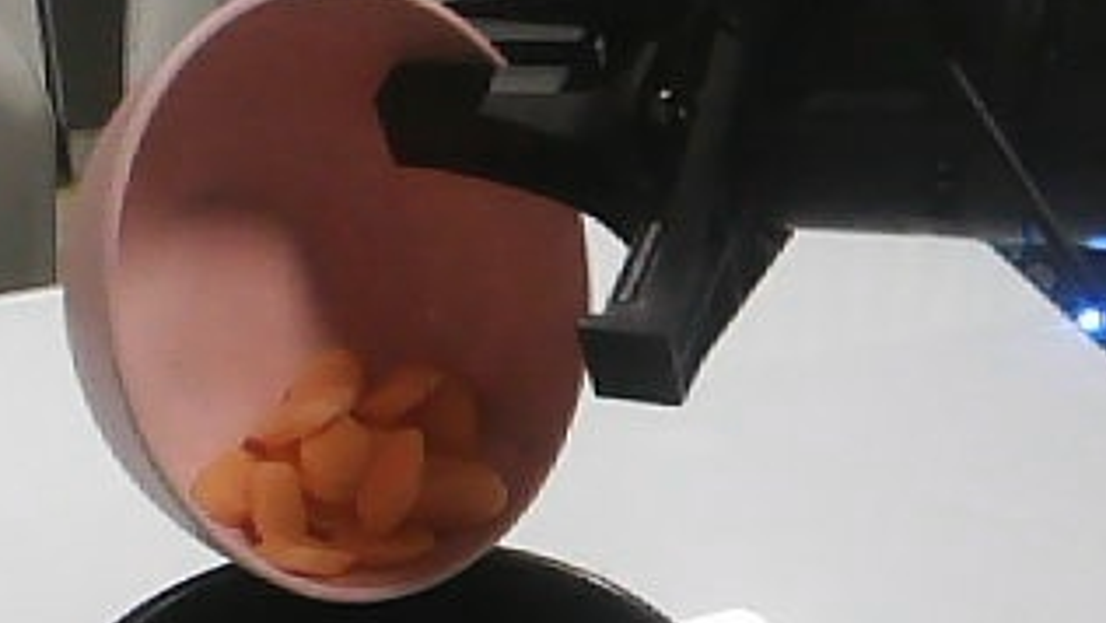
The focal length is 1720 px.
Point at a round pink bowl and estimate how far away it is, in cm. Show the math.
Pixel: (246, 232)
Endpoints: (191, 34), (462, 564)
Size in the image = sqrt((462 - 191)**2 + (564 - 34)**2) = 595 px
Actual size ~ 12.7 cm
Depth = focal length * actual size / size in the image = 1720 * 12.7 / 595 = 36.7 cm
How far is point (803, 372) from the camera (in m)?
0.796
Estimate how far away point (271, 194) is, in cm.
40.1
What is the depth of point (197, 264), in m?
0.394
